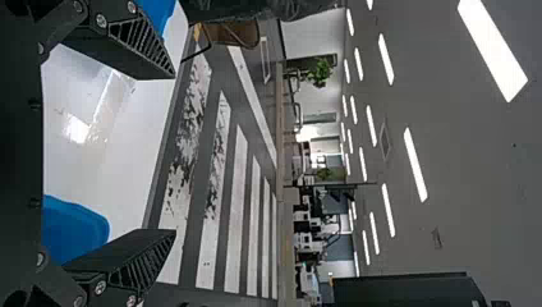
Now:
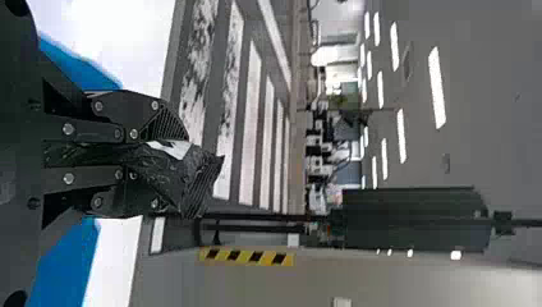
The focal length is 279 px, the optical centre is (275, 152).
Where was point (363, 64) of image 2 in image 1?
[345, 140]
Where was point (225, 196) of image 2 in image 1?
[209, 283]
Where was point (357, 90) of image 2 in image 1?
[341, 163]
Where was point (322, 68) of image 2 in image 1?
[306, 144]
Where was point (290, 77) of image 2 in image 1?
[276, 155]
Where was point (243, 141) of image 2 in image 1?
[229, 223]
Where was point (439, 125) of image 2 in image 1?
[423, 199]
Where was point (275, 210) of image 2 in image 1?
[264, 296]
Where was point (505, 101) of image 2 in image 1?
[479, 178]
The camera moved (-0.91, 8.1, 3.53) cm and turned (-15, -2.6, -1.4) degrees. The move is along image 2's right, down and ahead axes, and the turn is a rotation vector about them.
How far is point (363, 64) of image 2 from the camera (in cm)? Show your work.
In image 1: (345, 140)
Lens distortion: small
Without the rotation = (345, 140) rotated by (15, 2.6, 1.4) degrees = (364, 66)
Disparity in y = 66 - 64 = 2 px, too small to triangulate
Estimated depth ≈ 1023.4 cm
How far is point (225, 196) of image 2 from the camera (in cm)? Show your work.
In image 1: (209, 283)
Lens distortion: small
Without the rotation = (209, 283) rotated by (15, 2.6, 1.4) degrees = (225, 200)
Disparity in y = 200 - 196 = 4 px, too small to triangulate
Estimated depth ≈ 290.1 cm
